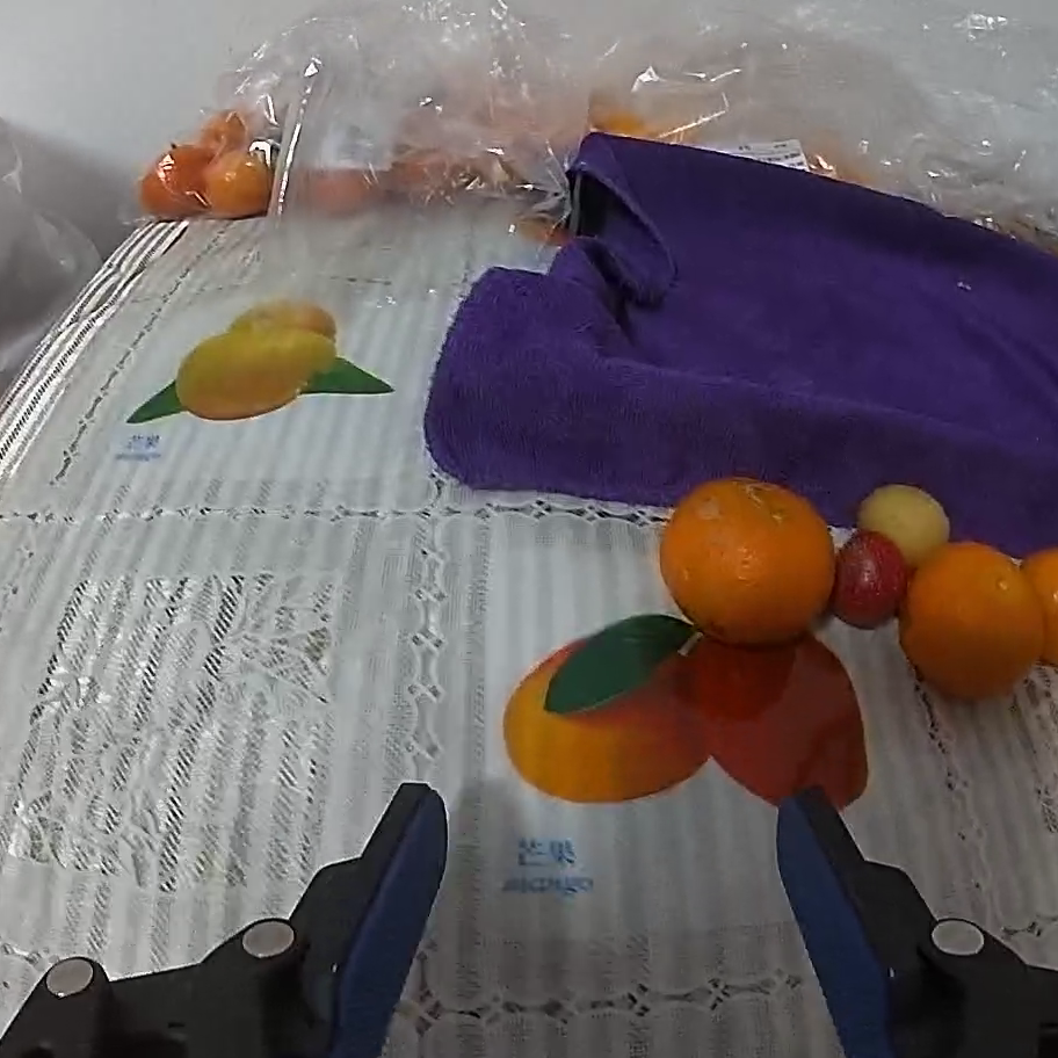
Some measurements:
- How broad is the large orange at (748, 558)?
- Best guess: 1.6 inches.
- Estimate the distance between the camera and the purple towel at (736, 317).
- About 9.8 inches from the camera.
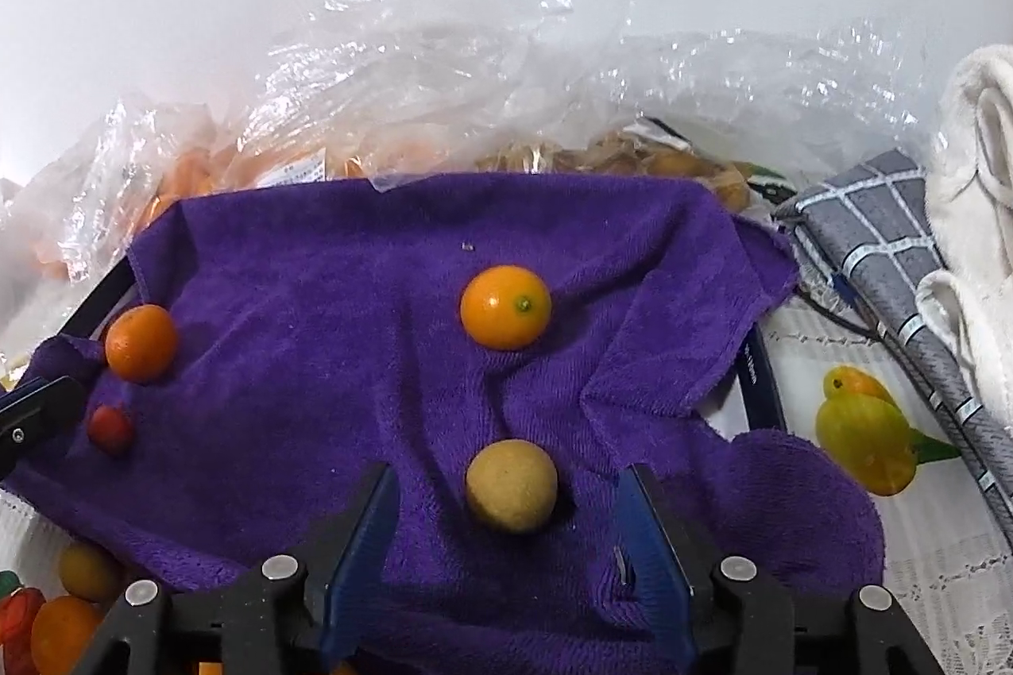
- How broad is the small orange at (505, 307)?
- Best guess: 1.3 inches.
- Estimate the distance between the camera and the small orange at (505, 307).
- About 6.7 inches from the camera.
